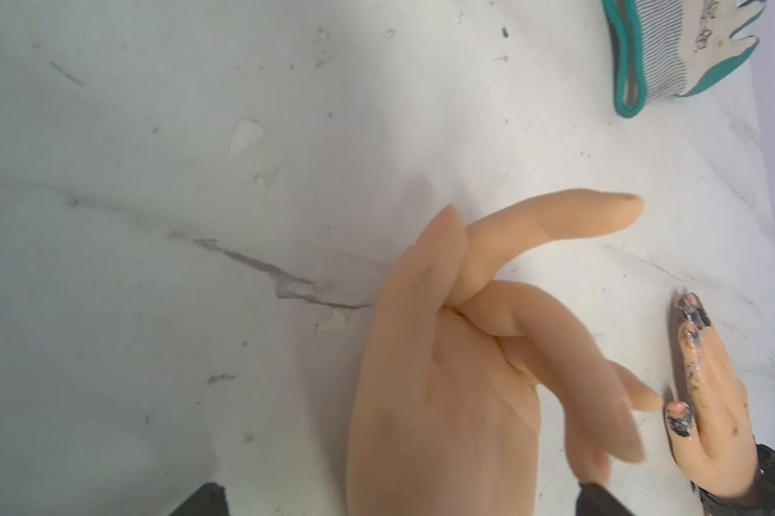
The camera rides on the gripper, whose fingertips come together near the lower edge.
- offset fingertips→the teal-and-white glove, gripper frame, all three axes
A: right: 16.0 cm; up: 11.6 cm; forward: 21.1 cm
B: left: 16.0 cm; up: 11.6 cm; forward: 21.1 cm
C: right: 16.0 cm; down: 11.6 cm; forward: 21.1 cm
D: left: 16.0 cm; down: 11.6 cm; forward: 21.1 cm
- A
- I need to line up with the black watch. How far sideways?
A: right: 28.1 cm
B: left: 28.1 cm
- A
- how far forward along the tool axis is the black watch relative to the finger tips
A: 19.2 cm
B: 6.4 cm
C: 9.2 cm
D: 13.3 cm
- D
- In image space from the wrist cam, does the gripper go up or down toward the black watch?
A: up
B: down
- B
